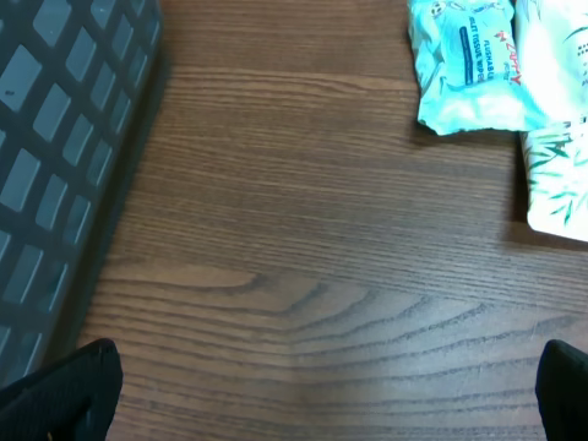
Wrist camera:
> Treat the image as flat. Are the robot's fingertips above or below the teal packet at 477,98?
below
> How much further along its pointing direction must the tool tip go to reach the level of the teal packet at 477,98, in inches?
7.3 inches
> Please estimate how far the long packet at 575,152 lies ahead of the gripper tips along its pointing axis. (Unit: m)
0.146 metres
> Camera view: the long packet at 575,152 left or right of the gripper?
right
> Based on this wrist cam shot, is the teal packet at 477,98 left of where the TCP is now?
no
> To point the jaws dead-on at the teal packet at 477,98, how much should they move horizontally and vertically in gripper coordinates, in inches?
right: 3.8 inches, up: 1.3 inches
